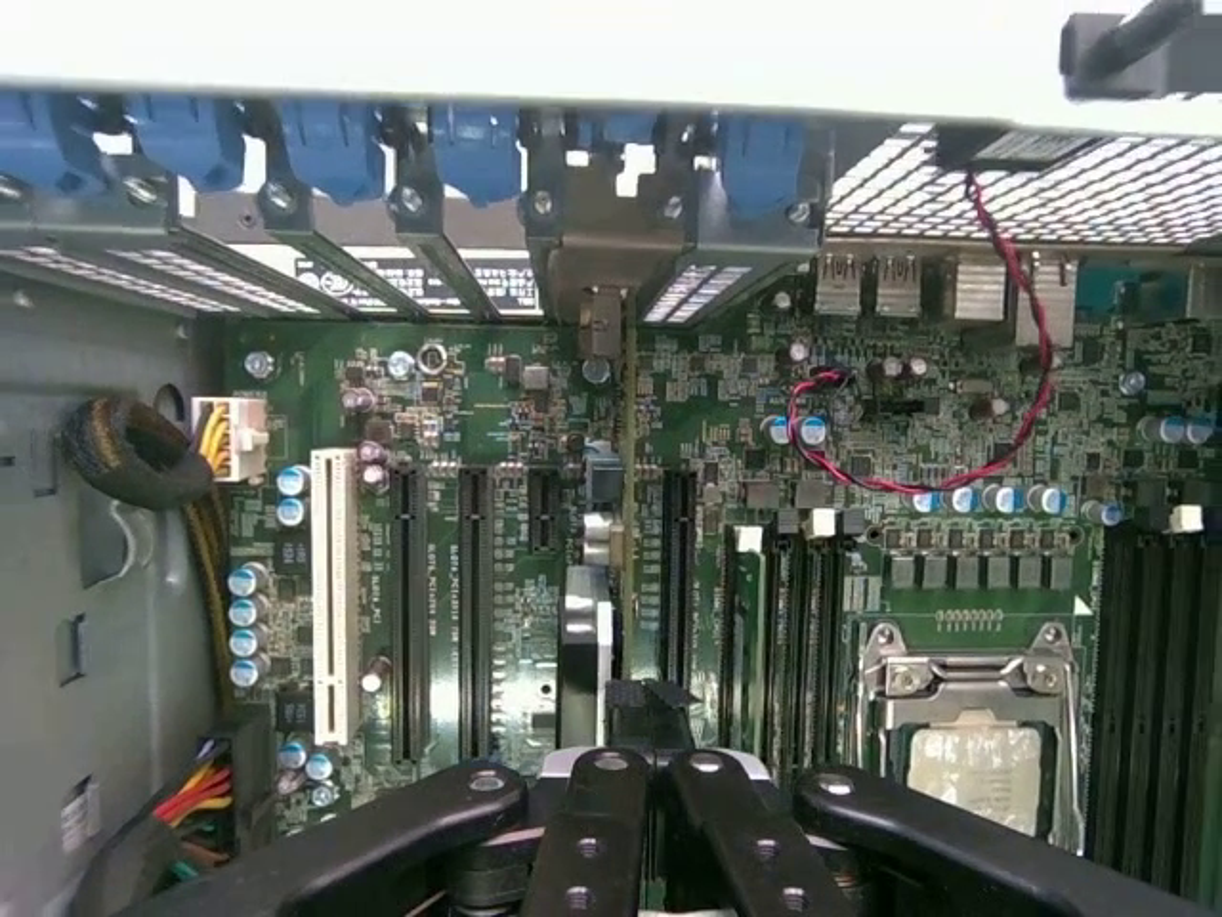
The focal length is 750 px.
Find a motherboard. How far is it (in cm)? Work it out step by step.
Location: (902, 635)
Edges: (231, 555), (1103, 574)
Size in the image = √((1103 − 231)² + (574 − 555)²) = 872 px
Actual size ≈ 27.4 cm
Distance from the camera = focal length × actual size ÷ size in the image = 750 × 27.4 ÷ 872 = 23.6 cm
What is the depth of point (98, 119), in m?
0.11
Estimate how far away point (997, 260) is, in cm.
20.3
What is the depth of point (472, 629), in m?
0.23
